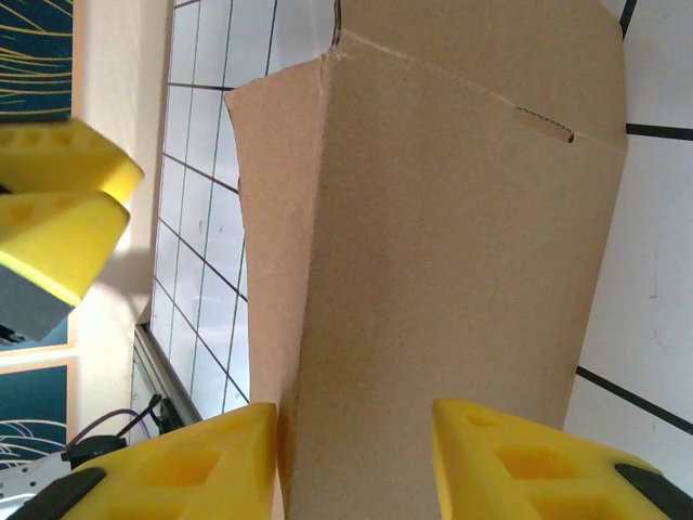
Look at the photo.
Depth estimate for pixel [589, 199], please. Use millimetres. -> It's 153 millimetres away.
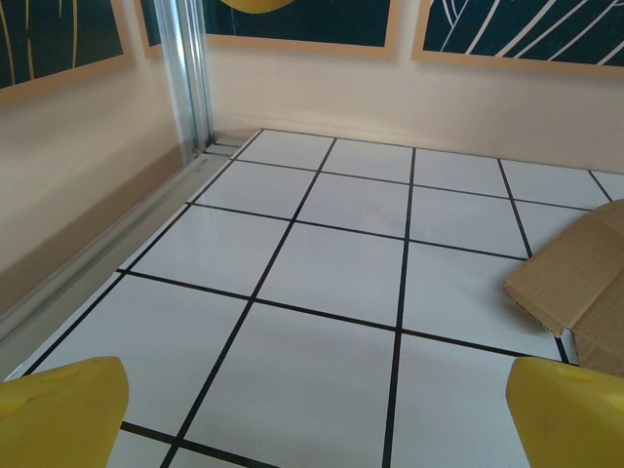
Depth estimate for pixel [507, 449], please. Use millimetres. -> It's 187 millimetres away.
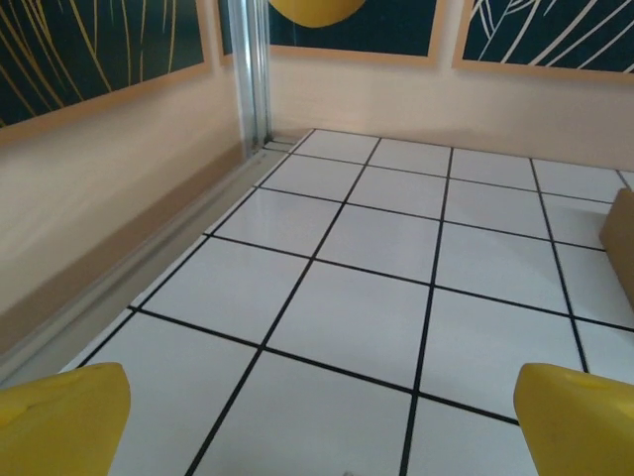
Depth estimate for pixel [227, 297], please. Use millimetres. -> It's 294 millimetres away.
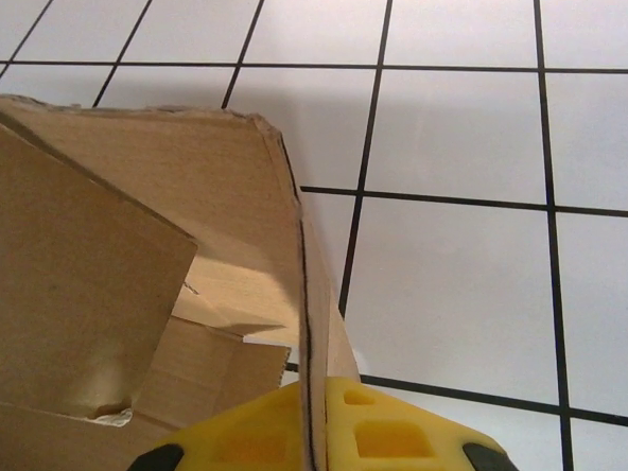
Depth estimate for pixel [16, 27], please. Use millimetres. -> It's 363 millimetres away.
